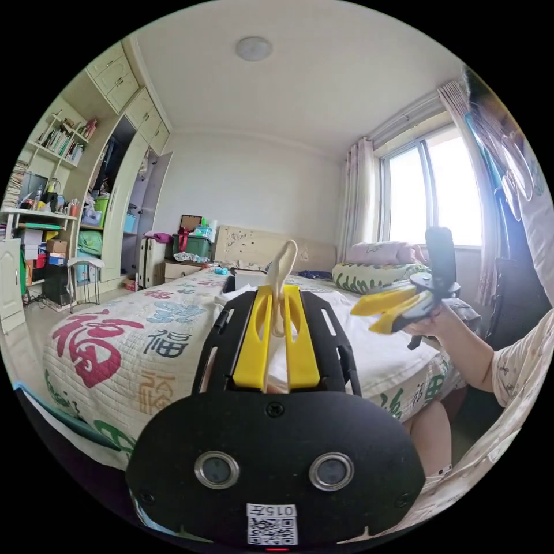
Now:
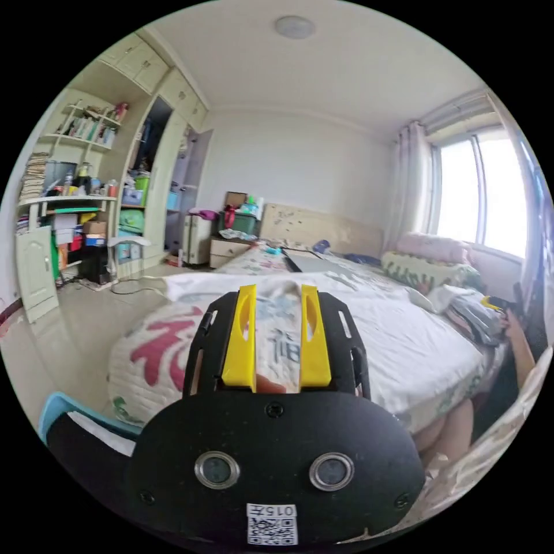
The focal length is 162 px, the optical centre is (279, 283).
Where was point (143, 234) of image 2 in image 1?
[101, 256]
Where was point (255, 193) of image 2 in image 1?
[209, 216]
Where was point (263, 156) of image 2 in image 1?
[217, 179]
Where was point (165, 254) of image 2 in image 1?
[122, 278]
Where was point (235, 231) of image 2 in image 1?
[188, 253]
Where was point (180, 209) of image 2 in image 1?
[137, 232]
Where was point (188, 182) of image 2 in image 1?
[145, 205]
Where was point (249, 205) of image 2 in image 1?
[202, 227]
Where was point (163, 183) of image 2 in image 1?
[121, 205]
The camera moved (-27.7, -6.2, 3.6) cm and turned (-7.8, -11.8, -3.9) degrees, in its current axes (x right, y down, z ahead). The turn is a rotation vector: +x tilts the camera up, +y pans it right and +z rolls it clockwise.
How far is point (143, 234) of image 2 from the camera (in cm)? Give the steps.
Same point in image 1: (101, 256)
Lens distortion: too large to triangulate
Depth: about 254.5 cm
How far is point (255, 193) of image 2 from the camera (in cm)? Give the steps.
Same point in image 1: (209, 216)
Lens distortion: too large to triangulate
Depth: about 353.5 cm
